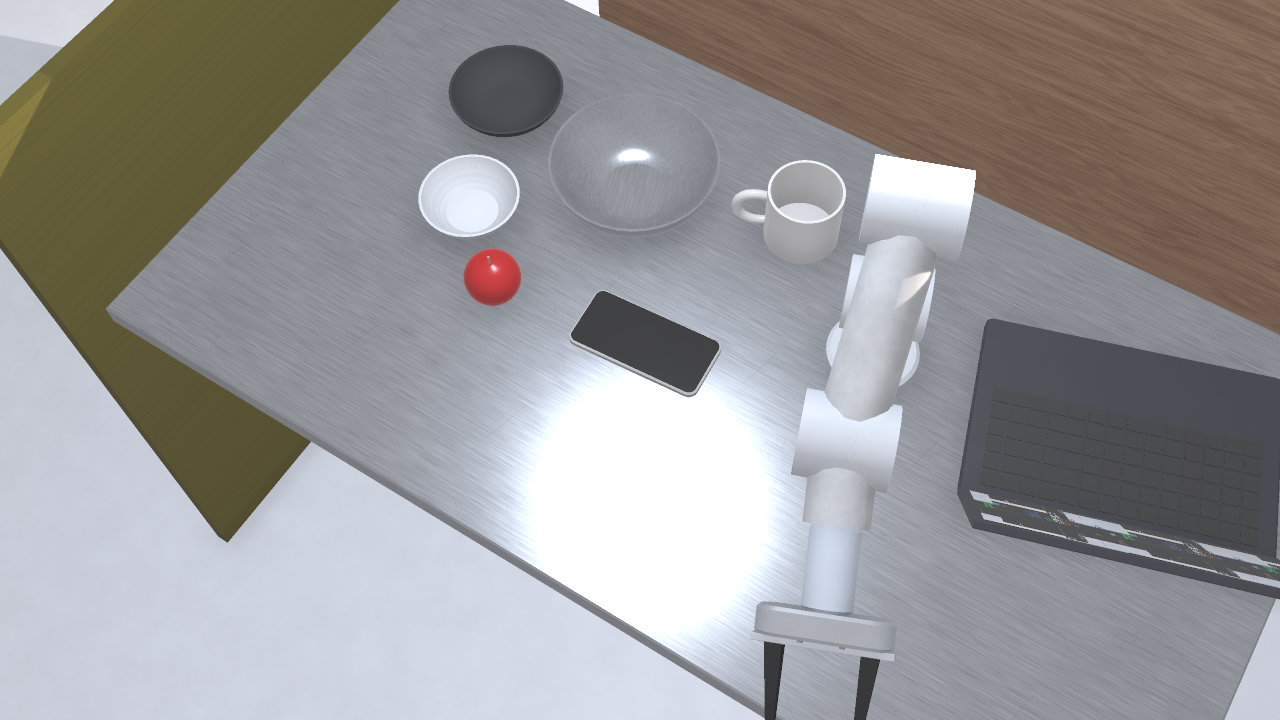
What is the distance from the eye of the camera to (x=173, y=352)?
57.46 inches

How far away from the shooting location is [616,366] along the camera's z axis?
1.43 m

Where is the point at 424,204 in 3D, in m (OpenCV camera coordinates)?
(-0.235, -0.170, 1.502)

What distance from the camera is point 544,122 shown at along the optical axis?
5.100 ft

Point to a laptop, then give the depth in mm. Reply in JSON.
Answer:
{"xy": [1125, 456], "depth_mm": 1354}

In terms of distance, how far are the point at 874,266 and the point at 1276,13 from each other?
75.5 centimetres

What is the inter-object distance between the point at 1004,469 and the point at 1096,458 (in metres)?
0.09

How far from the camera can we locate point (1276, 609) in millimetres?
2118

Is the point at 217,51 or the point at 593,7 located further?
the point at 593,7

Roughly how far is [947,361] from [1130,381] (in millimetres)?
182

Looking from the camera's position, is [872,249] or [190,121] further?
[190,121]

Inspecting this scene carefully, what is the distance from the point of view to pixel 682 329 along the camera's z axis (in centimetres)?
144.0

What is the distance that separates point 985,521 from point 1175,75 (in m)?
0.79

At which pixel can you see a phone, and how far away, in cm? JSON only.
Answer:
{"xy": [645, 343], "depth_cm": 143.3}

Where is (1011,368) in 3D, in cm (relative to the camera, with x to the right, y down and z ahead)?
(37.9, 0.9, 140.6)

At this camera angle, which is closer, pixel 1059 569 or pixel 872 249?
pixel 872 249

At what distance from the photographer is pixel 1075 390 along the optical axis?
4.568ft

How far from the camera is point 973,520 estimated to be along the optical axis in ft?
3.83

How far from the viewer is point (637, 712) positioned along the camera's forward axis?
2058 mm
